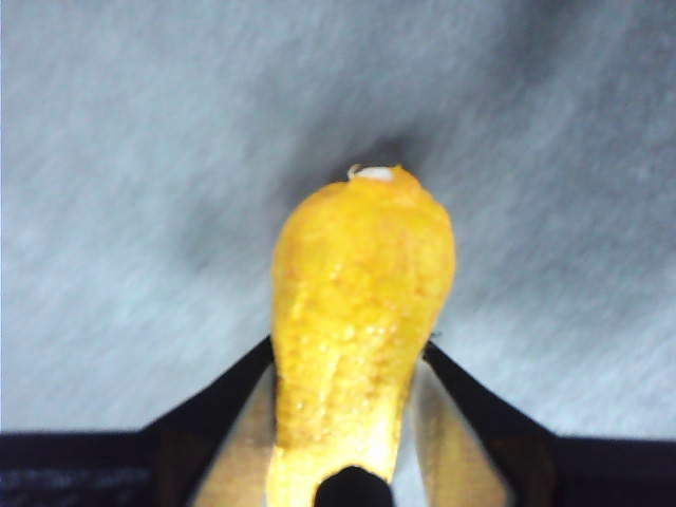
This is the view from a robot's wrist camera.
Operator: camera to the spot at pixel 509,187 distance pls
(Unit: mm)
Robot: approx. 129 mm
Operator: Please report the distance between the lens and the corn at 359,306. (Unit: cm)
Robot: approx. 9.3 cm
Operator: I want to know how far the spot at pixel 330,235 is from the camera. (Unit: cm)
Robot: approx. 9.2 cm
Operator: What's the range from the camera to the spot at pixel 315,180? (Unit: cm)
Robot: approx. 12.6 cm
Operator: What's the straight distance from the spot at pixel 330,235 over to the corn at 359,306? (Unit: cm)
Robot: approx. 1.5 cm
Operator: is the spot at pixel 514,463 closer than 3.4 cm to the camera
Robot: no
